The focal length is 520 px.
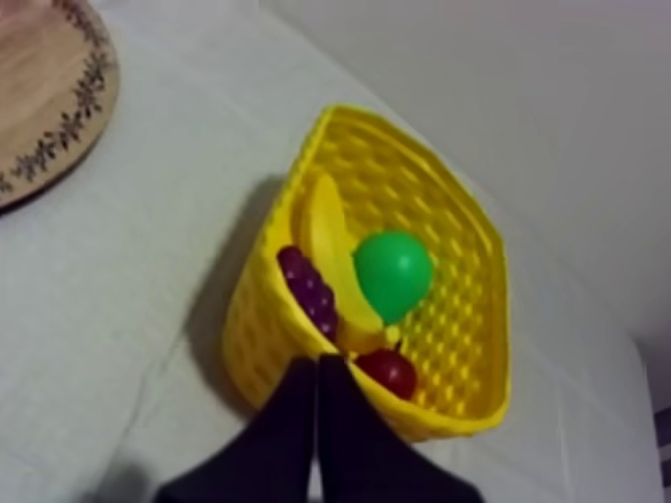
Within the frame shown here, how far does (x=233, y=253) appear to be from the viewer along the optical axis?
36.2cm

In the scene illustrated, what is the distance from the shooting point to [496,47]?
1.865 ft

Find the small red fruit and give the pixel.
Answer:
(389, 371)

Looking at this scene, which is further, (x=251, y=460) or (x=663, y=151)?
(x=663, y=151)

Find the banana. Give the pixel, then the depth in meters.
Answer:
(328, 241), 0.374 meters

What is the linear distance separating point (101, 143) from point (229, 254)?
12.3cm

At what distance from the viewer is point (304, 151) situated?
29.5 centimetres

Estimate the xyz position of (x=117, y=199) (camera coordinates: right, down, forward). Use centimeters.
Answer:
(-14.5, -3.4, 32.3)

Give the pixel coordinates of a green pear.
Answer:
[393, 272]

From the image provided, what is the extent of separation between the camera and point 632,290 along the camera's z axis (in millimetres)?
734

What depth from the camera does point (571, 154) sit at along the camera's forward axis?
0.630 metres

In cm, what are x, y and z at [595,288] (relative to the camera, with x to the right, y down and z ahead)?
(40.9, 5.8, 74.7)

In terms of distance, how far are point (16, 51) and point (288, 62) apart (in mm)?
298

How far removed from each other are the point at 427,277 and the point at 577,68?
368 millimetres

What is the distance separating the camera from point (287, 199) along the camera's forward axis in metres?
0.265

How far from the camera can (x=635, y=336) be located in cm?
78.5

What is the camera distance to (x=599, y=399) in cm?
59.0

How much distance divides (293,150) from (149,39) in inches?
6.73

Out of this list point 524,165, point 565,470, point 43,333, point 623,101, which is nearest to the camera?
point 43,333

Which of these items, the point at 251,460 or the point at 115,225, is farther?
the point at 115,225
